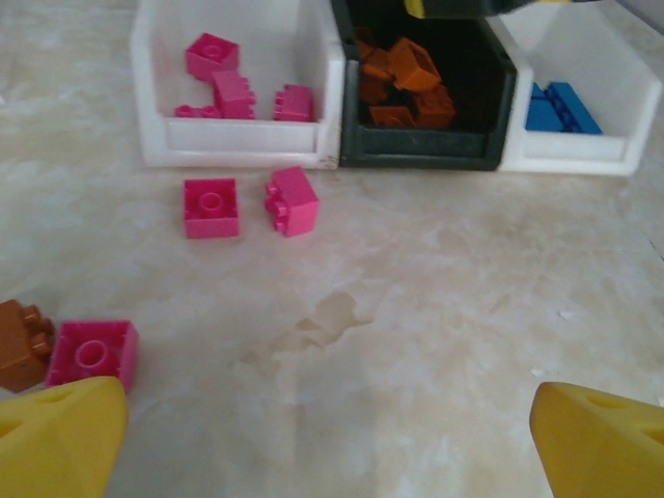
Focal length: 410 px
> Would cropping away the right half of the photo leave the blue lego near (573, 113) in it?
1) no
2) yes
1) no
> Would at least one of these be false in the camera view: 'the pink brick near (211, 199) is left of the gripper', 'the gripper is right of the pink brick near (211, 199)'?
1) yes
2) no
2) no
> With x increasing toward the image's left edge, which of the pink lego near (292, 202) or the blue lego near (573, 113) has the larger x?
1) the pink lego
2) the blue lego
1) the pink lego
